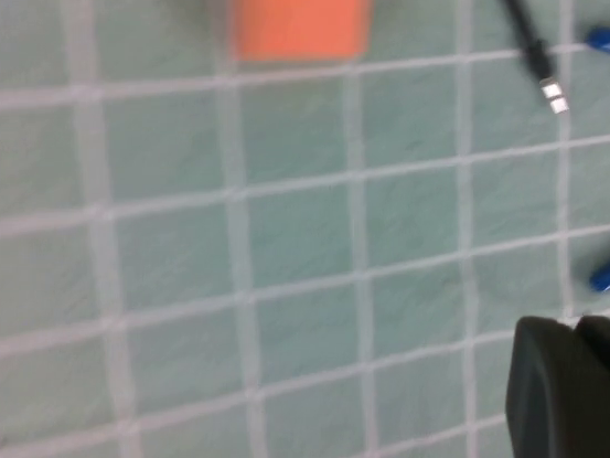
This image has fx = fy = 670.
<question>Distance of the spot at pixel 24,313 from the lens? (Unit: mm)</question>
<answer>Somewhere near 236 millimeters.</answer>
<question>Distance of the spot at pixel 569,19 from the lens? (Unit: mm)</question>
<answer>Somewhere near 275 millimeters.</answer>
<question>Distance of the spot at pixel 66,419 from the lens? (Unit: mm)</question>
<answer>Somewhere near 246 millimeters.</answer>
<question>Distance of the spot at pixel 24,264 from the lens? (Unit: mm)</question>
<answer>Somewhere near 233 millimeters.</answer>
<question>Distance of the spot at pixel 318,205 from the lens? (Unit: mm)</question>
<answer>Somewhere near 259 millimeters.</answer>
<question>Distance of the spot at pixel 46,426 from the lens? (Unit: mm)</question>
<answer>Somewhere near 245 millimeters.</answer>
